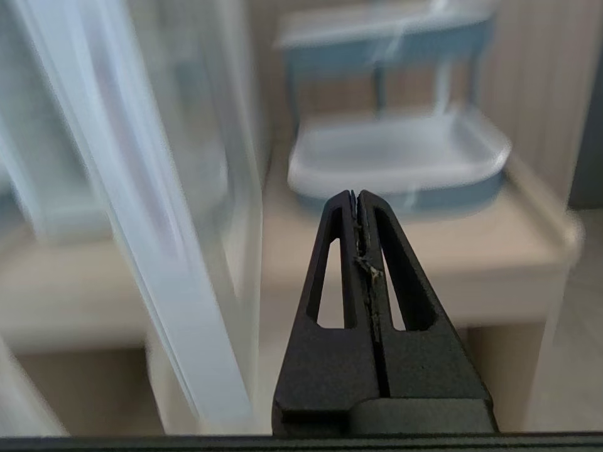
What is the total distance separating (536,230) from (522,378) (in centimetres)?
26.8

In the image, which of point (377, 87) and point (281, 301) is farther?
point (377, 87)

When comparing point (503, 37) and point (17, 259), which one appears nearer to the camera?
point (17, 259)

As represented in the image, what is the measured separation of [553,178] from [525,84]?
29.0 centimetres

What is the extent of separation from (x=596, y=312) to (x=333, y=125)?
128.9cm

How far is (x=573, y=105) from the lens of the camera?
102.4 cm

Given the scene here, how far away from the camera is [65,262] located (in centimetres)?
61.9

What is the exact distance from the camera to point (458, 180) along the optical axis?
55.1 centimetres

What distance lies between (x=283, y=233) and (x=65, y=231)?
37.6 centimetres

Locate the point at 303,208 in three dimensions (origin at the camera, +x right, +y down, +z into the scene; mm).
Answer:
(4, -29, 641)

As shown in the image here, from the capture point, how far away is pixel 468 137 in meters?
0.748

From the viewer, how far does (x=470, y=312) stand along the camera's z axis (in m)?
0.516

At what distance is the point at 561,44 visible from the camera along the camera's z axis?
37.83 inches

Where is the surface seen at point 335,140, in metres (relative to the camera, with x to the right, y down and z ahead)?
(0.074, -0.188, 0.886)

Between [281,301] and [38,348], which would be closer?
[281,301]

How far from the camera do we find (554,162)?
1100mm

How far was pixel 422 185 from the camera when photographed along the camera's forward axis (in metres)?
0.562

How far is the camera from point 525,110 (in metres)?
1.044

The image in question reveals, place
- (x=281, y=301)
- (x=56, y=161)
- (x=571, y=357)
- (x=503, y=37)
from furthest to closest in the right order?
(x=571, y=357), (x=503, y=37), (x=56, y=161), (x=281, y=301)

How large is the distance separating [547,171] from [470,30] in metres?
0.729

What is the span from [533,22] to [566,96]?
21.0 centimetres

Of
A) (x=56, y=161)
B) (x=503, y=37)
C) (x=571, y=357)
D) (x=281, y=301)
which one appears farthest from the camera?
(x=571, y=357)

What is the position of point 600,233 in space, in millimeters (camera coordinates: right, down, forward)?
(1355, 33, 1765)
